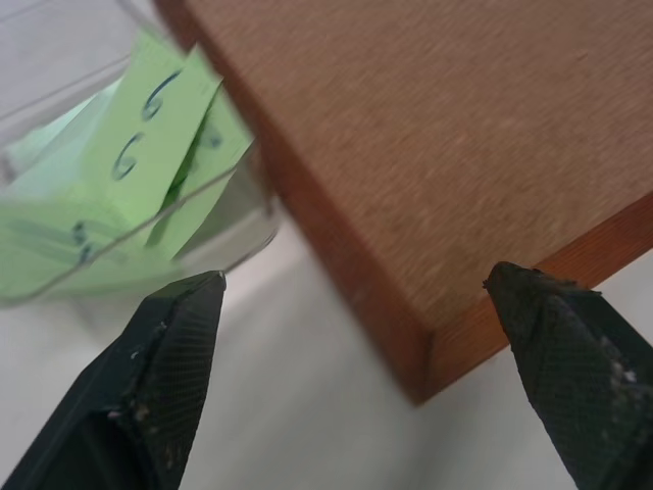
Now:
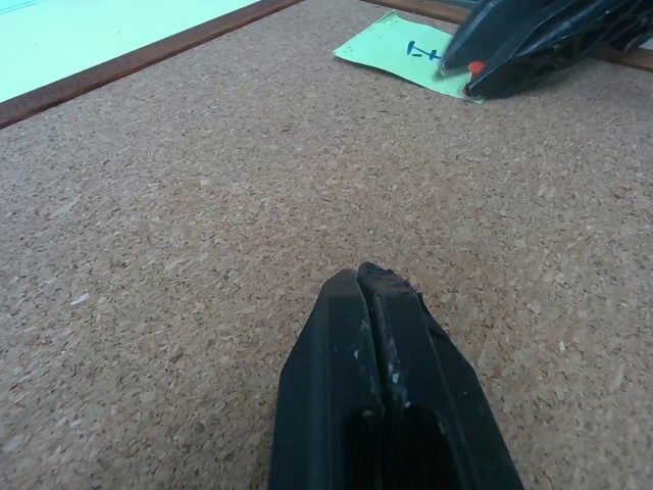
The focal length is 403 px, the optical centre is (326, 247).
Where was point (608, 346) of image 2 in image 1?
out of view
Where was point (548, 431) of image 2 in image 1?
out of view
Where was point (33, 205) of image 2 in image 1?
out of view
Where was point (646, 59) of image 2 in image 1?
out of view
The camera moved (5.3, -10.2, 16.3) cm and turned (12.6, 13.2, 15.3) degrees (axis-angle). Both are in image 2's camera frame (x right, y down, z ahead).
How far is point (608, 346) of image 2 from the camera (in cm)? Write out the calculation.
In image 1: out of view, so can't triangulate
Depth by eye ~ 9.2 cm
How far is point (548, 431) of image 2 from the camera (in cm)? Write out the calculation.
In image 1: out of view, so can't triangulate
Depth by eye ~ 8.1 cm
